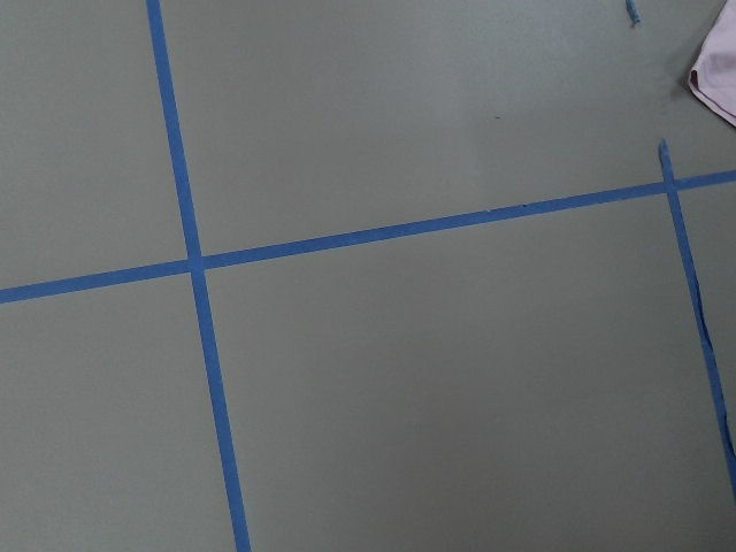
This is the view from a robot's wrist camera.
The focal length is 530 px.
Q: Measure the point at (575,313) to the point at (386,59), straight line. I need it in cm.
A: 26.0
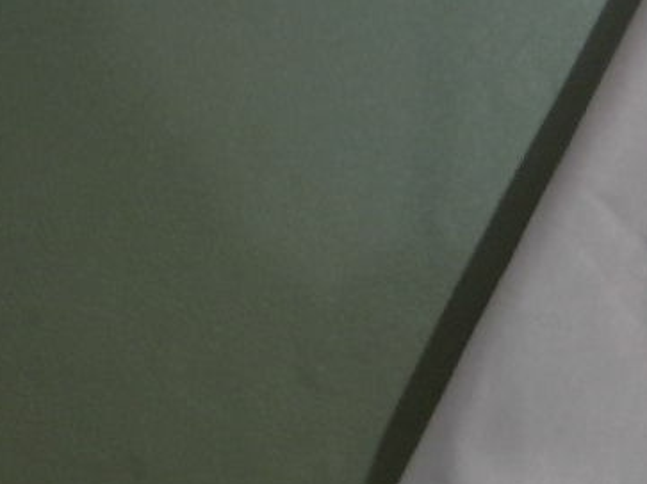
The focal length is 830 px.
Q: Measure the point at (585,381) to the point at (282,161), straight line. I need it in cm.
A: 7.5
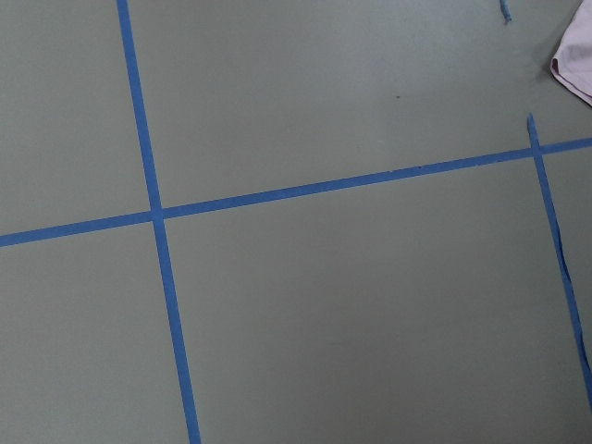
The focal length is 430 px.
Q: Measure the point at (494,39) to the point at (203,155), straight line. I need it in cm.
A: 34.0
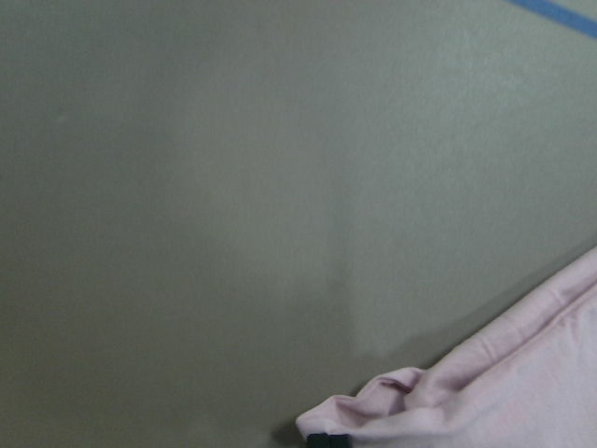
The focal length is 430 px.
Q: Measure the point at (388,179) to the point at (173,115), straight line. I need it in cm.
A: 9.6
